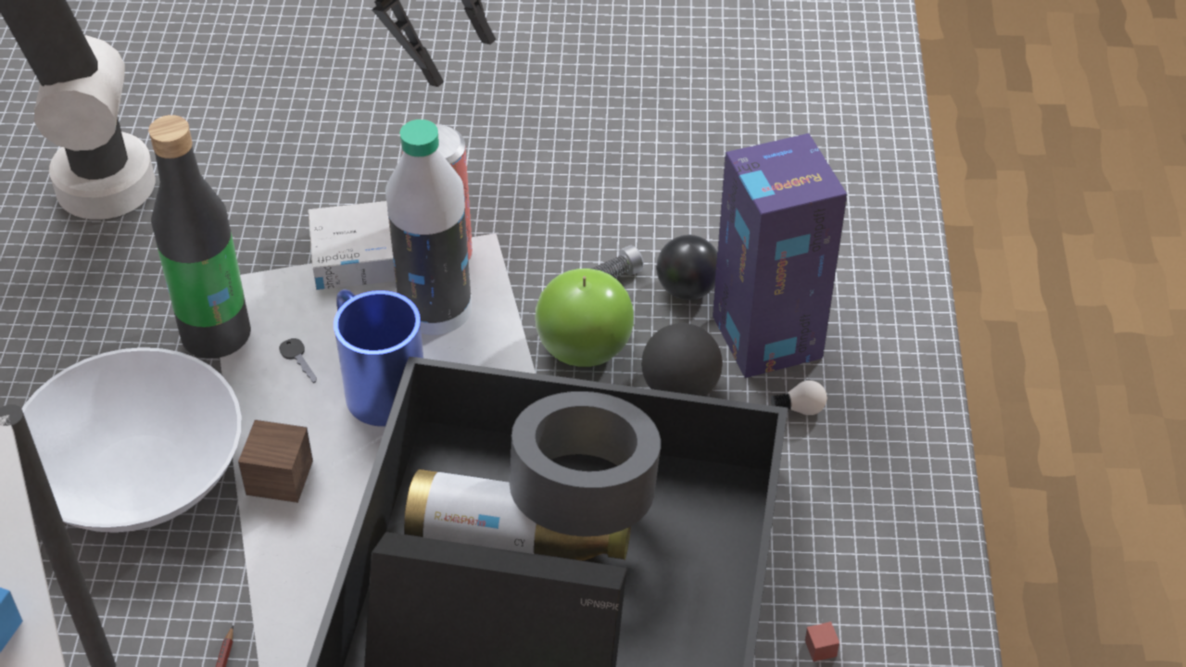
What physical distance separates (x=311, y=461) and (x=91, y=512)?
0.572 feet

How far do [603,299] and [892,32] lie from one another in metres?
0.54

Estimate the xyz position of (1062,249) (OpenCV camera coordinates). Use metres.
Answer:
(0.737, -0.132, 2.785)

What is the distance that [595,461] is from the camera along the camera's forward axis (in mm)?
1422

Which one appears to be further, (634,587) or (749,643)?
(634,587)

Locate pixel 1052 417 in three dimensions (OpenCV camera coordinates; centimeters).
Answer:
(66.2, 12.1, 255.6)

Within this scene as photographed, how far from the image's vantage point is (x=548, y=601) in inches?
48.25

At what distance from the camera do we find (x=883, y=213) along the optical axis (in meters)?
1.62

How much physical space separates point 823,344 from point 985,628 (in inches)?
11.25

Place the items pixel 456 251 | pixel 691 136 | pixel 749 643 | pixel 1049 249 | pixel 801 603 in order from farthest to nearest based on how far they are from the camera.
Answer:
pixel 1049 249 → pixel 691 136 → pixel 456 251 → pixel 801 603 → pixel 749 643

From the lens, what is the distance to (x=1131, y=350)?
104.04 inches

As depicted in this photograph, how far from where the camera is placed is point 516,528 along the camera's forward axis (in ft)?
4.31

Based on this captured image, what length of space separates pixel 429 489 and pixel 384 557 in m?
0.10

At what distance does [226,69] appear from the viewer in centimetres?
175.7

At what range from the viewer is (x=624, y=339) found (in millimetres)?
1467

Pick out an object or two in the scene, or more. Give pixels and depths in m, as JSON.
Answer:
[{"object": "cube", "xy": [822, 641], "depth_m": 1.293}, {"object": "bowl", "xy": [133, 436], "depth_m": 1.439}]

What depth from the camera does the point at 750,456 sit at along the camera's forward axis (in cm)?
140.8
